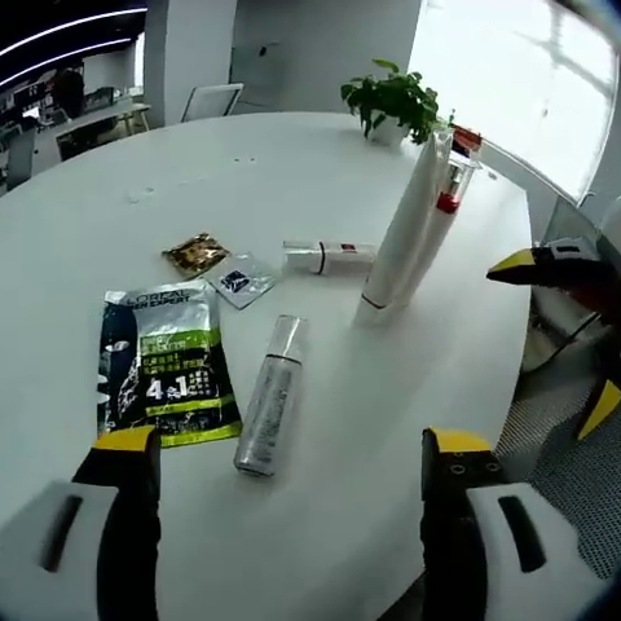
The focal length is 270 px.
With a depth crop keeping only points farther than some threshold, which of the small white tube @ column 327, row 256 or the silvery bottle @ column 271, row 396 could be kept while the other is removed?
the small white tube
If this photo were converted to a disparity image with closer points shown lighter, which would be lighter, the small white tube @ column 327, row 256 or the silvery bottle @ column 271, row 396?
the silvery bottle
